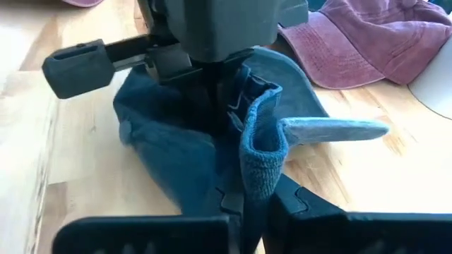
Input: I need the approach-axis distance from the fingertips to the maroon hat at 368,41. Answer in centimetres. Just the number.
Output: 20.7
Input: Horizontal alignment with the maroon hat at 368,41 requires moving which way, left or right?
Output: right
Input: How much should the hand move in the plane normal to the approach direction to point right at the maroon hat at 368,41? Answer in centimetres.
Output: 16.1 to the right, 5.7 up
